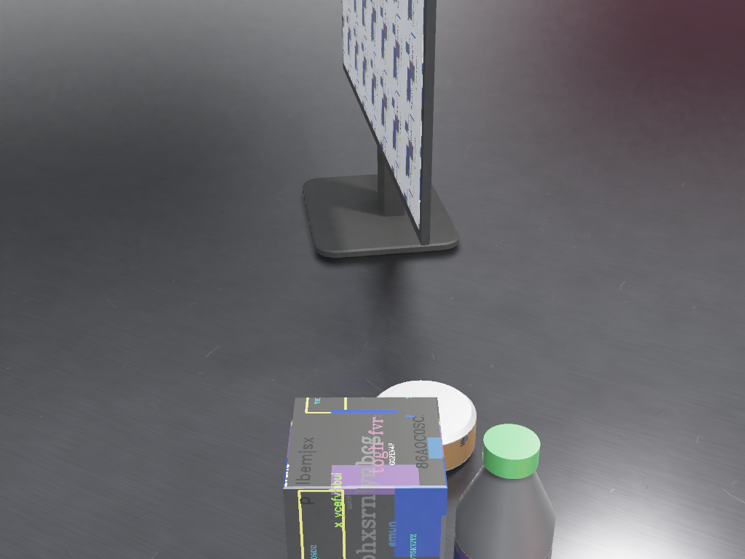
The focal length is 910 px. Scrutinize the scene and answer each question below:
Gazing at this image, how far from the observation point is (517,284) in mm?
972

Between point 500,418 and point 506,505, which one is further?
point 500,418

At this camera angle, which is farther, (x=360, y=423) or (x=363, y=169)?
(x=363, y=169)

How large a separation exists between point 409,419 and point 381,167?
2.233 feet

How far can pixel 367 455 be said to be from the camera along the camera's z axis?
421mm

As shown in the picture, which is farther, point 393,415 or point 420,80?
point 420,80

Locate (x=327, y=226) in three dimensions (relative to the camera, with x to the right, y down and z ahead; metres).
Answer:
(-0.054, -0.063, 1.078)

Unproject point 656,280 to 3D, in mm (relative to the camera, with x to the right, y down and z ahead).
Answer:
(306, 1, 979)

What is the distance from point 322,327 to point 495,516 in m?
0.437

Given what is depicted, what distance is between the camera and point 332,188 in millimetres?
1180

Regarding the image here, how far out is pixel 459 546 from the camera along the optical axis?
0.509 metres

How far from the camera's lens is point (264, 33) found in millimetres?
1939

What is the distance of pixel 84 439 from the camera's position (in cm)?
74.7

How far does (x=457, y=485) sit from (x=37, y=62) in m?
1.398

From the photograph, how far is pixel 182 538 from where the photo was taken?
25.55 inches

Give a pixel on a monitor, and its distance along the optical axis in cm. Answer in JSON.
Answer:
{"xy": [400, 133], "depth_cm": 88.6}

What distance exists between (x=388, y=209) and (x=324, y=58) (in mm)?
759

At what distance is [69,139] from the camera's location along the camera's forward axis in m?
1.374
